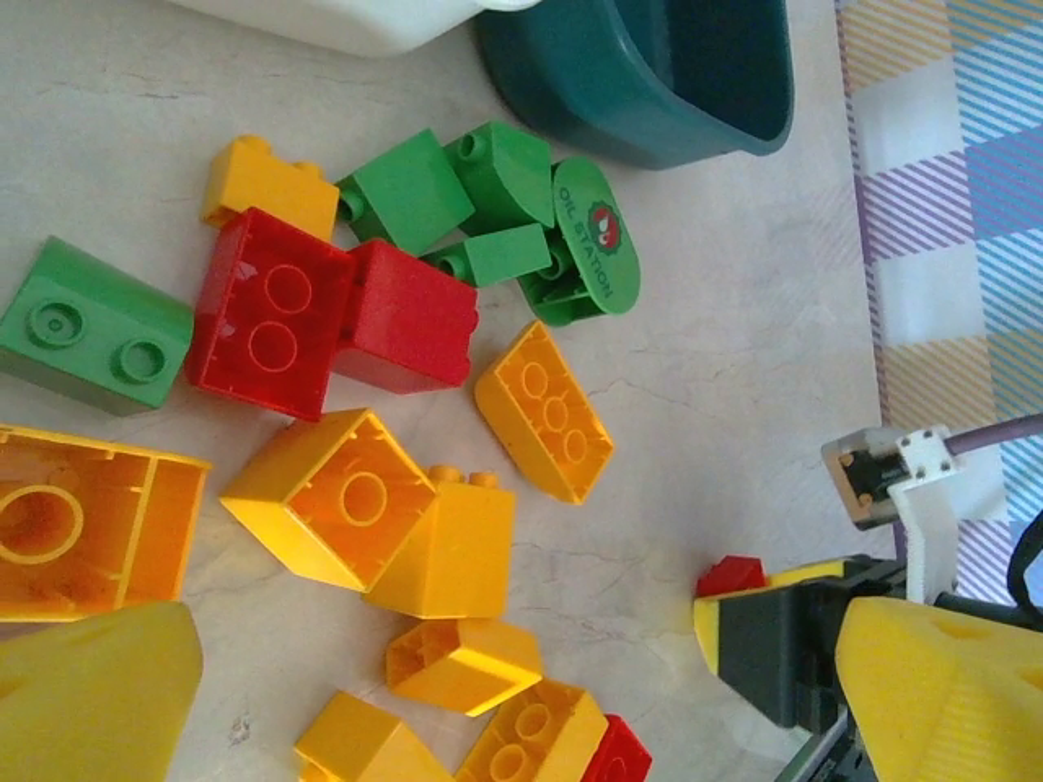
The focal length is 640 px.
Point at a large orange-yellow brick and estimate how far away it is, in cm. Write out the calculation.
Location: (450, 571)
Edge pixels: (433, 618), (457, 472)
Size in pixels = √((457 - 433)² + (618 - 472)²) = 148 px
Physical size ≈ 4.2 cm
Distance = focal length × physical size / size in pixels = 640 × 4.2 / 148 = 18.2 cm
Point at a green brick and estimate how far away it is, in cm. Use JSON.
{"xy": [92, 334], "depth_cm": 12.7}
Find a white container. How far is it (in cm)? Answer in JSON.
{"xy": [370, 28], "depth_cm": 18.3}
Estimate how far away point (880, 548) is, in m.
0.56
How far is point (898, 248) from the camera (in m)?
0.64
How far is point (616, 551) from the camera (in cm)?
28.9
